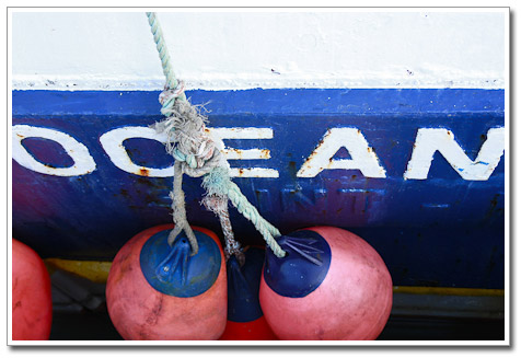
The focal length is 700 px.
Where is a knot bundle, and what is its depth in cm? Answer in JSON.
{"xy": [199, 163], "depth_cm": 218.8}
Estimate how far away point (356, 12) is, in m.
2.085
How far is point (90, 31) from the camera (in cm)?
216.4
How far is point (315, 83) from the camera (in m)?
2.245
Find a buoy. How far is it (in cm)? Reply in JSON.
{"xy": [326, 287], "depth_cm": 239.9}
